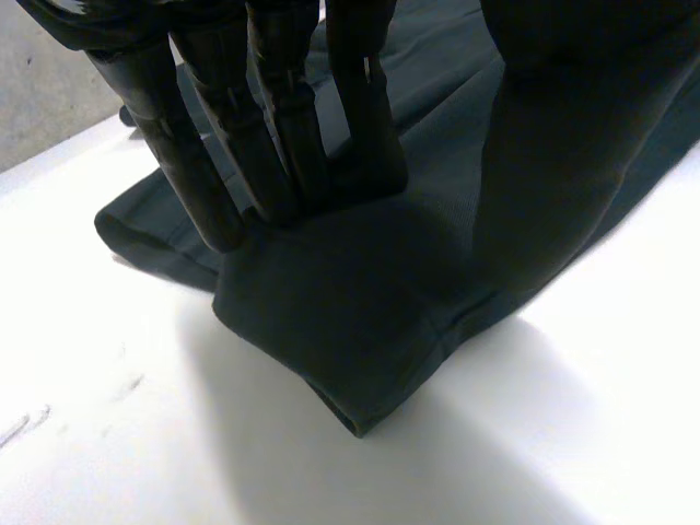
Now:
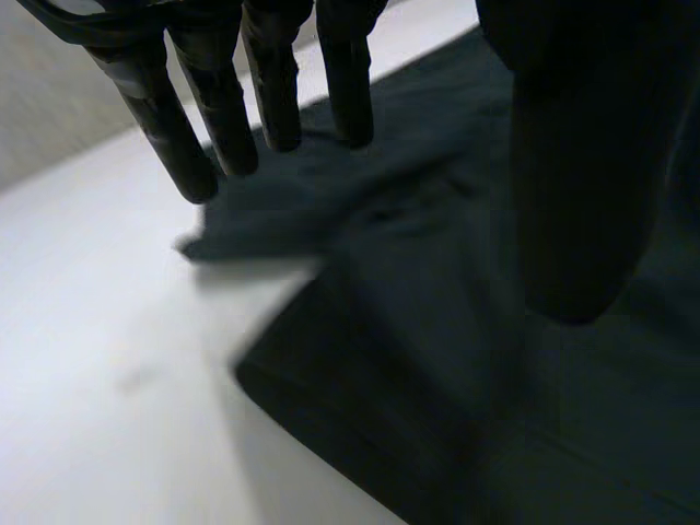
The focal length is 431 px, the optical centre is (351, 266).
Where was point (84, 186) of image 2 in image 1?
out of view
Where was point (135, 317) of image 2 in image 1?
[46, 350]
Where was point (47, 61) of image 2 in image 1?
out of view
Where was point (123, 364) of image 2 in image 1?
[23, 416]
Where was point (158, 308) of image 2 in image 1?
[78, 334]
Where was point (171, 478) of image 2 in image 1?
out of view
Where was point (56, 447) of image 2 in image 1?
out of view
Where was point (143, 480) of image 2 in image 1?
out of view
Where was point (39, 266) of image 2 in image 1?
out of view
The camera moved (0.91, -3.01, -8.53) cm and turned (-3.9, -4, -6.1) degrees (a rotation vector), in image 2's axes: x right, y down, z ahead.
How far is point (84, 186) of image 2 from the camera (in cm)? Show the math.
Same point in image 1: out of view, so can't triangulate
Estimated depth ≈ 58.5 cm
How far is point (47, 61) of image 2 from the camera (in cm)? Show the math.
Same point in image 1: out of view, so can't triangulate
Estimated depth ≈ 60.9 cm
